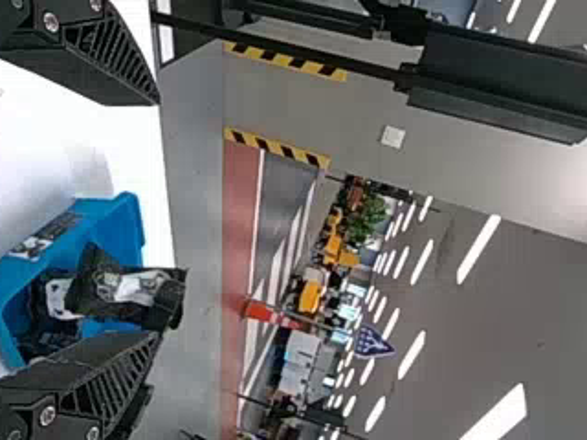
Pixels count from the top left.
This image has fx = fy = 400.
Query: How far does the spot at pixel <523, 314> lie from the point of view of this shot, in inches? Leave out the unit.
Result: 132.9
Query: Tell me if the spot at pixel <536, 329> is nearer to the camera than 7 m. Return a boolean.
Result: True
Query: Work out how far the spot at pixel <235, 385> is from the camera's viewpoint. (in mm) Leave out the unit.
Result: 6343
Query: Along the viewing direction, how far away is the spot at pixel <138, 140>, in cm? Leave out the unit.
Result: 65.9
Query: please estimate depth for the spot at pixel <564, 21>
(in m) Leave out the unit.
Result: 4.498
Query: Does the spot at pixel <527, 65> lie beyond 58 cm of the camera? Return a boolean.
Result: True
